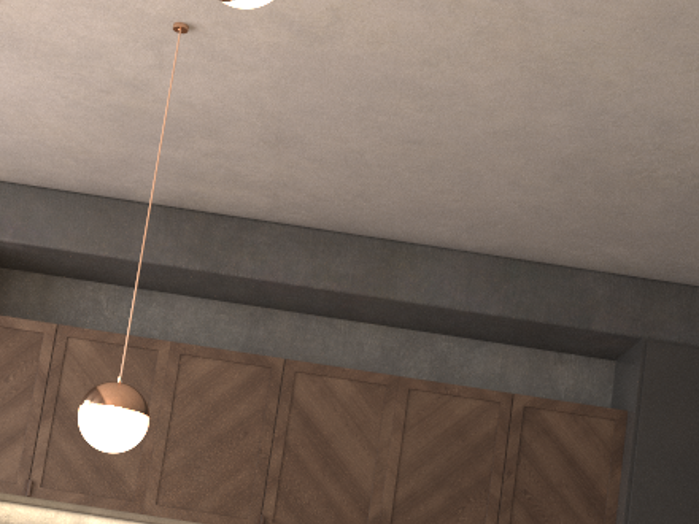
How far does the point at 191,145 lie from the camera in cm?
612

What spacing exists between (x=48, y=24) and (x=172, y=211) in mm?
1836

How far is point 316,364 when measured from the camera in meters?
6.87

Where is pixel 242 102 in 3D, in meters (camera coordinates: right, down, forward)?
(-0.42, -0.62, 5.63)

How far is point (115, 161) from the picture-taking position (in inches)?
253

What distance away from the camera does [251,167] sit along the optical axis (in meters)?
6.28

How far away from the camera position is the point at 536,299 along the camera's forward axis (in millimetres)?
6923

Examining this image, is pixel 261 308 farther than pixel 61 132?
Yes

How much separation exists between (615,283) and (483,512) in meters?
1.29

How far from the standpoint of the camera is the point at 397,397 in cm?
686

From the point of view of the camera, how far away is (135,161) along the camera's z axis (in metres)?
6.39

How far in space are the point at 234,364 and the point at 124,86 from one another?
173 centimetres

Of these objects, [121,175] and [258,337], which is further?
[258,337]

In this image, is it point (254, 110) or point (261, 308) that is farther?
point (261, 308)

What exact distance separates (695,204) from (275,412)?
2166mm

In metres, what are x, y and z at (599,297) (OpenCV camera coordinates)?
(1.21, 0.18, 6.95)

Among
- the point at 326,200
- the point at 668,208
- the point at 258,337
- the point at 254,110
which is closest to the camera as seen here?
the point at 254,110

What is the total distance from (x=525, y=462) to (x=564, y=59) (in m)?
2.50

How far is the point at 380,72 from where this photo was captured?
5.22 metres

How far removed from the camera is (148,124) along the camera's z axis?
5964 mm

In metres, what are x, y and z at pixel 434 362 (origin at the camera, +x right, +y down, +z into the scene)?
(0.44, 0.52, 7.29)

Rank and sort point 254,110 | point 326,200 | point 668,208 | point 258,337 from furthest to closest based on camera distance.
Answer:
point 258,337 > point 326,200 > point 668,208 > point 254,110

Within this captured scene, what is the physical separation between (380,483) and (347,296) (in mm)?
929
